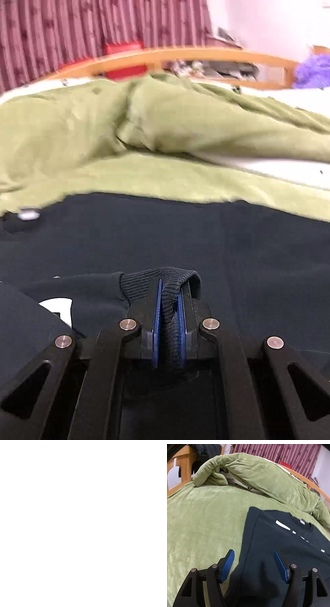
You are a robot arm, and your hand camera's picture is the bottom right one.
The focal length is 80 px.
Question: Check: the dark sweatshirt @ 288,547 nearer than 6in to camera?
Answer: no

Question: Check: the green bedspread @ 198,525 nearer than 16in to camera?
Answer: yes

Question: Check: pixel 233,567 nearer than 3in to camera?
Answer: no

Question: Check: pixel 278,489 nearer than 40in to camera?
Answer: yes

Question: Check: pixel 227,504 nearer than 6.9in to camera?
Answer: no

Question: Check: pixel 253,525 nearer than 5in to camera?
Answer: no

